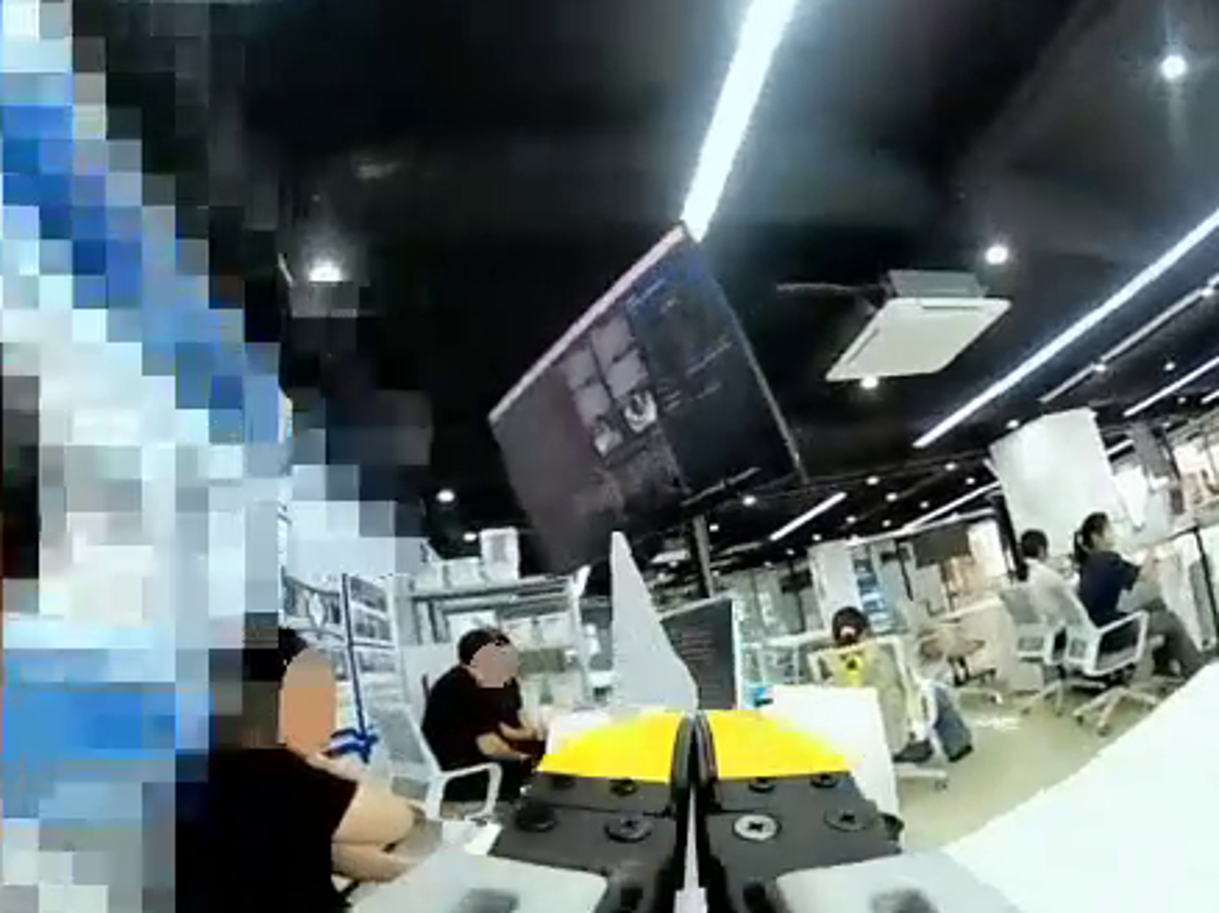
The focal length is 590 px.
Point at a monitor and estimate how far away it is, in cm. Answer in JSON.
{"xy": [647, 413], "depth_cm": 82.4}
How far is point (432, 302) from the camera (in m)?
2.725
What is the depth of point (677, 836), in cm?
6.8
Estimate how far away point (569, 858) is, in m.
0.060
